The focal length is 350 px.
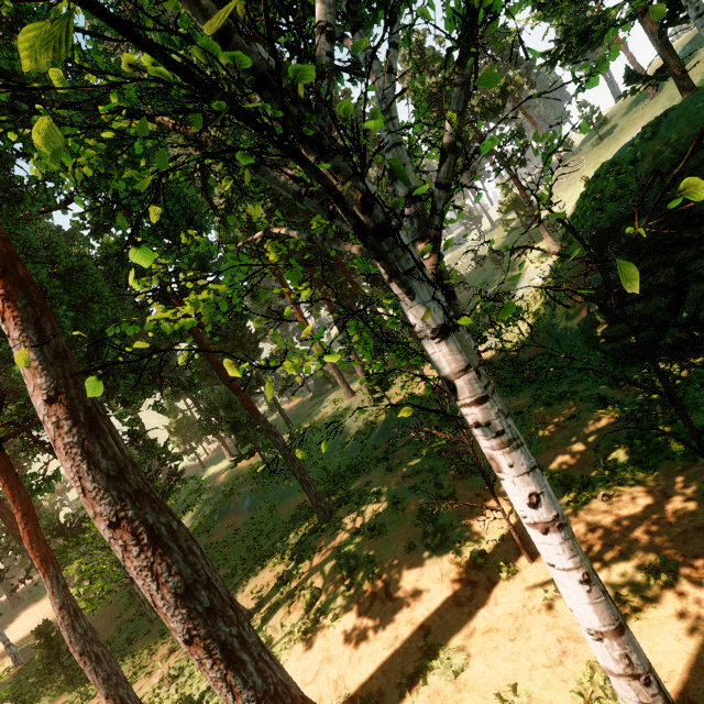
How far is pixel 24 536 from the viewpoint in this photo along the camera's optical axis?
10.2 meters

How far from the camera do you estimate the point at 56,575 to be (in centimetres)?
1029

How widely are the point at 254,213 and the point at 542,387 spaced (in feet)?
50.6

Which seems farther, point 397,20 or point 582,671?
point 582,671

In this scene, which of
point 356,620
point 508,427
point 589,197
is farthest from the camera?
point 589,197

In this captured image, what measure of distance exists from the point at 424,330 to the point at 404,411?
1.16 m

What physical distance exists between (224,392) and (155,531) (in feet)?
116

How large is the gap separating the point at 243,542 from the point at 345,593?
19.5 m

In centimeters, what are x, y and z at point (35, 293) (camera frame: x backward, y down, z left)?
(-675, -113, 607)

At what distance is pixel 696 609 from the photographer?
5988 millimetres

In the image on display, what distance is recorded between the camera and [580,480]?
10.3 m

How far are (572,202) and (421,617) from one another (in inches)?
1883

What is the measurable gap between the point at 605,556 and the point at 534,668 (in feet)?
9.77

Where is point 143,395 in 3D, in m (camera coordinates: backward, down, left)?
(-14.86, 1.83, 8.80)

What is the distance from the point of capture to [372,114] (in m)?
3.97

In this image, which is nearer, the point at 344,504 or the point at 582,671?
the point at 582,671

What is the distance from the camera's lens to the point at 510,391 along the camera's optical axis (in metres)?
18.9

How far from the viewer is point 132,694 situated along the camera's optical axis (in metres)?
10.4

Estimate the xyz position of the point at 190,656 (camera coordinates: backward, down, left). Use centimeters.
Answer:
(-644, 557, 295)

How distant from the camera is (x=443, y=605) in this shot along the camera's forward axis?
893cm

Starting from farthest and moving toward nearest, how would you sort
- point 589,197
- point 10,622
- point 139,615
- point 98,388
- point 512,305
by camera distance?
point 10,622, point 139,615, point 589,197, point 512,305, point 98,388

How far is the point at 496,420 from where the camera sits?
4461mm

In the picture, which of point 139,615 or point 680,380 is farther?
point 139,615
